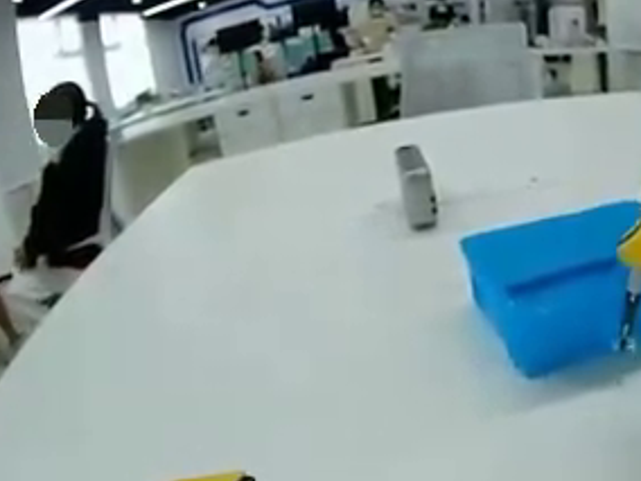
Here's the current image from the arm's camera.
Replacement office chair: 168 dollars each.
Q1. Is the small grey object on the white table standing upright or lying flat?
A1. It is standing upright.

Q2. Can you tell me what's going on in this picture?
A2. A bright office is seen across a white table holding a blue bin and a small grey object, with a person in dark clothing seated to the left and desks in the background.

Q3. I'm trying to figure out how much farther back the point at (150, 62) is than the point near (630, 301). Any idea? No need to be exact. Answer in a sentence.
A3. From the viewpoint, the point at (150, 62) is farther than the point near (630, 301) by approximately 18 ft.

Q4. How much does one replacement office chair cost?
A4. 168 dollars

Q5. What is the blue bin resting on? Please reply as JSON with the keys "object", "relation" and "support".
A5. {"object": "blue bin", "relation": "on", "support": "white table"}

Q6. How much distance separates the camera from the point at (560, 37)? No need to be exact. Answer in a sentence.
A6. The point at (560, 37) has a depth from the camera of 9 ft.

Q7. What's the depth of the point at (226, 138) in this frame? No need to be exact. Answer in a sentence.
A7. From the viewpoint of this photo, the point at (226, 138) is 9 ft away.

